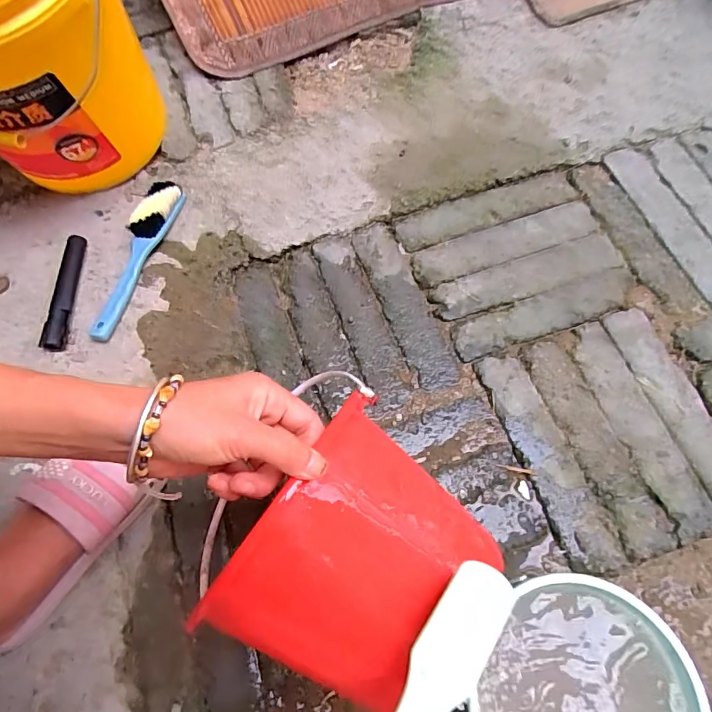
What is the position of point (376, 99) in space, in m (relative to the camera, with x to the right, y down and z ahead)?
(0.031, -0.385, 0.699)

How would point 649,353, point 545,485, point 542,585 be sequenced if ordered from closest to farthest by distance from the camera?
point 542,585, point 545,485, point 649,353

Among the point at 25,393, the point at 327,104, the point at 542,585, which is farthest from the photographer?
the point at 327,104

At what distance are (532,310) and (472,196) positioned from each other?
0.572ft

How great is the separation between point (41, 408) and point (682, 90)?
87.1cm

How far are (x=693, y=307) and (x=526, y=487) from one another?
1.027ft

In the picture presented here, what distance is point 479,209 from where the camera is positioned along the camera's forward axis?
60.6 cm

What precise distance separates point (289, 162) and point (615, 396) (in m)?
0.51

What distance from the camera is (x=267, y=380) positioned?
298 millimetres

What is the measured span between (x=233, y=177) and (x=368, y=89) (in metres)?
0.25

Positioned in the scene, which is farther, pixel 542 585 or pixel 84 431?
pixel 542 585

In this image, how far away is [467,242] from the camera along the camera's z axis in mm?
588

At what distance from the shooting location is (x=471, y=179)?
0.62 m

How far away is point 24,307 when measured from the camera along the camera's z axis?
1.880 feet

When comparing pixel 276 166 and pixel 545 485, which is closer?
pixel 545 485

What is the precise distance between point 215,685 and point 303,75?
782mm

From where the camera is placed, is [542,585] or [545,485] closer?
[542,585]

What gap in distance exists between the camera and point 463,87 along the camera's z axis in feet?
2.29

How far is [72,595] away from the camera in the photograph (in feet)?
1.45

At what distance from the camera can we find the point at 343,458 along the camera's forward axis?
1.014 ft

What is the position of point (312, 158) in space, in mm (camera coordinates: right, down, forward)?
(-60, -273, 646)

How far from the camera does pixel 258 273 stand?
0.59 metres

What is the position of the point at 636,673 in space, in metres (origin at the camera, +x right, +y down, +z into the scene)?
(0.195, 0.222, 0.326)
